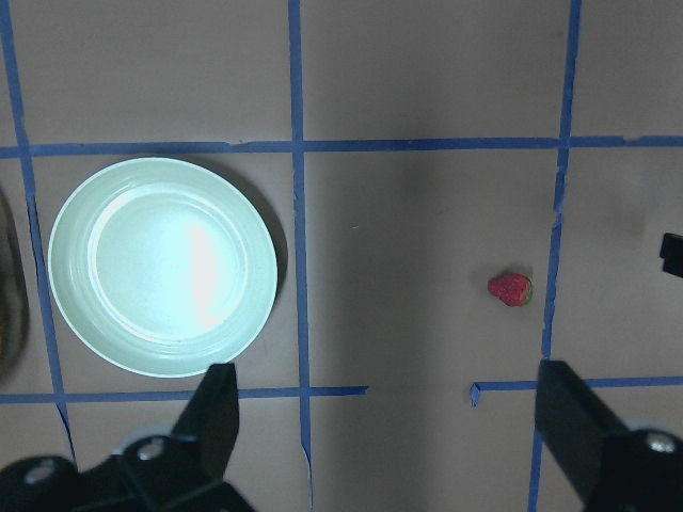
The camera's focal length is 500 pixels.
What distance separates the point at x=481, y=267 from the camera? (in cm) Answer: The depth is 47 centimetres.
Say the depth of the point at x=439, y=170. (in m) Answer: It's about 0.45 metres away.
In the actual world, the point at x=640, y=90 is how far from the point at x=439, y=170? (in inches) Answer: I get 7 inches.
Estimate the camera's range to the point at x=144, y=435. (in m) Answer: Looks like 0.49 metres.
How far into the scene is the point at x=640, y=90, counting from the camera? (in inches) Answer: Depth: 17 inches.
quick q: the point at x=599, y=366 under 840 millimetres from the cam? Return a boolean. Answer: True
